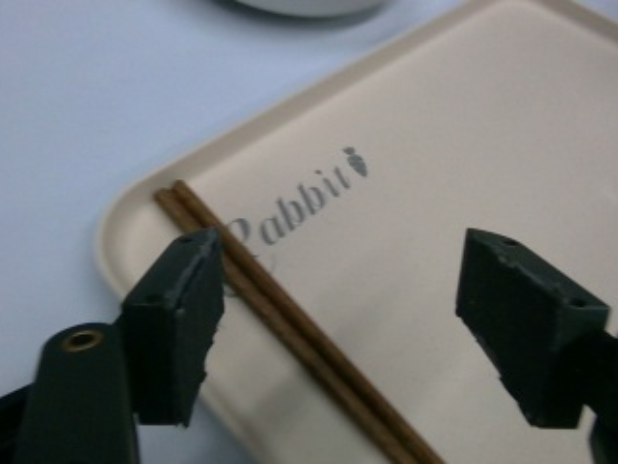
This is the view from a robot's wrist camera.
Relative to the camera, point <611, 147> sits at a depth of 9.8in.
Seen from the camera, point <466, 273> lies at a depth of 3.8in.
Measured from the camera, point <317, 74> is 10.1in away.
